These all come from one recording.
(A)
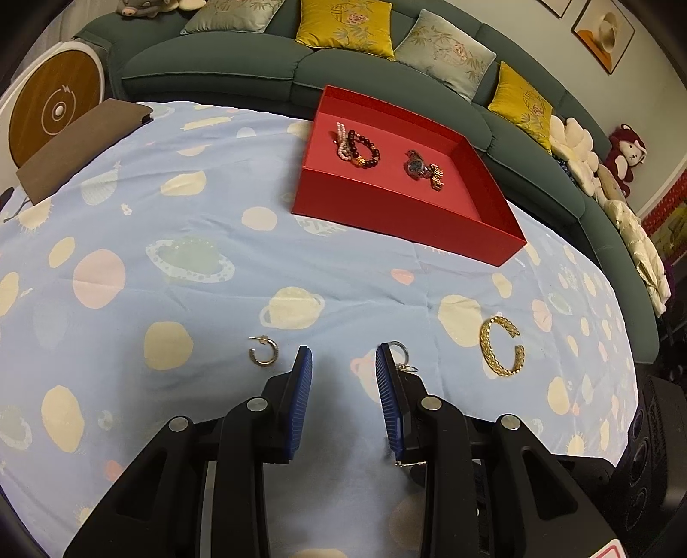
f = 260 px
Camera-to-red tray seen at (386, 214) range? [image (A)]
8.5 inches
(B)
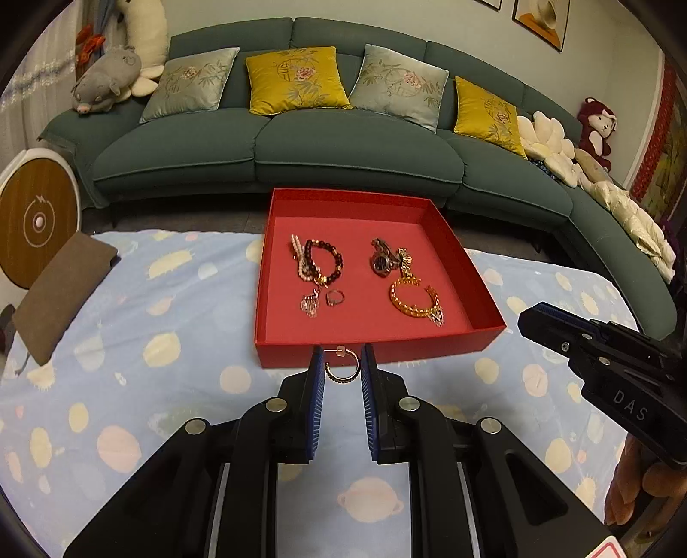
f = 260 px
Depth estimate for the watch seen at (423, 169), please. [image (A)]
11.9 inches
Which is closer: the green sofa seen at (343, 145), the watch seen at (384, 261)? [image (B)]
The watch
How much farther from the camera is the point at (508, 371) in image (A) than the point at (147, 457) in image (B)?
2.4 inches
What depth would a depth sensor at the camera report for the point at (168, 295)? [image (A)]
5.9 inches
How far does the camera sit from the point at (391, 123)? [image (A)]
13.8 inches
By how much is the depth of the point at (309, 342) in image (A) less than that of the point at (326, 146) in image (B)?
22.0 inches
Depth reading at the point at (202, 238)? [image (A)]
7.1 inches
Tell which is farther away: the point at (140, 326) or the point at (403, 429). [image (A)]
The point at (140, 326)
